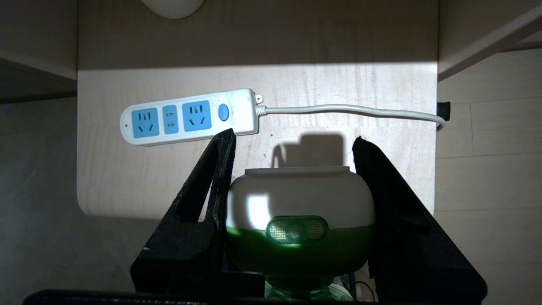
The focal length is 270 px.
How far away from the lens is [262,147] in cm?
35.4

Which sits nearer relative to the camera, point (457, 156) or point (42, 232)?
point (457, 156)

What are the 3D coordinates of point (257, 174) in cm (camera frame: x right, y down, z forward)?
(-0.5, 0.7, 8.7)

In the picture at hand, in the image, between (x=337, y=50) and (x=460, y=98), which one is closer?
(x=337, y=50)

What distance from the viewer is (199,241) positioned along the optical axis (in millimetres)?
70

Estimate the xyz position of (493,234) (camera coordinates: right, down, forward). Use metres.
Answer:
(0.865, 0.314, 1.060)

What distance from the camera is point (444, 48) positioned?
30.9cm

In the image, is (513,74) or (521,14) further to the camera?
(513,74)

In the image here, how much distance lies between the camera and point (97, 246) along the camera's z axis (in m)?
1.32

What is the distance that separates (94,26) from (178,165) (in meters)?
0.22

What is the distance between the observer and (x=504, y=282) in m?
1.08

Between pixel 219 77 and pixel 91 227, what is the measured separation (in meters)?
1.34

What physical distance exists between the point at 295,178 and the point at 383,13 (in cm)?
32.8

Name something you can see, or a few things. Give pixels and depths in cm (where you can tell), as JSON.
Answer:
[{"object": "thin white cord", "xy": [347, 109]}, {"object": "round blue button", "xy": [223, 113], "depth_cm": 32.5}]

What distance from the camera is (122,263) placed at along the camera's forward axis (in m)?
1.31

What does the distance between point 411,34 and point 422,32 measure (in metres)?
0.01

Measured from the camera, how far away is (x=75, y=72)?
1.196ft

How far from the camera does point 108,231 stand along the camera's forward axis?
1.30m
